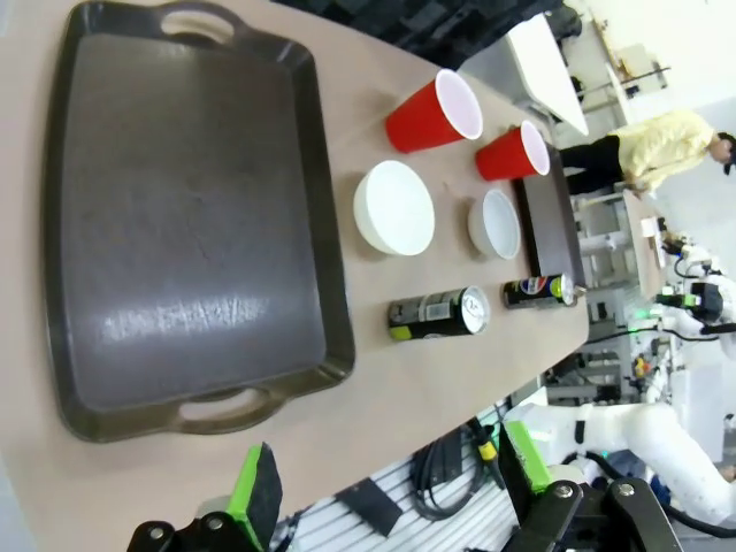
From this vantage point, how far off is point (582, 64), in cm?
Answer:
260.1 cm
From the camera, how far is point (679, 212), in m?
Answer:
2.576 m
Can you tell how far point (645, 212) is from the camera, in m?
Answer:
1.863 m
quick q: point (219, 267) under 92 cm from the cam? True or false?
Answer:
true
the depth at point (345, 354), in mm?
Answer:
432 mm
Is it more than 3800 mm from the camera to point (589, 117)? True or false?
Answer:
false
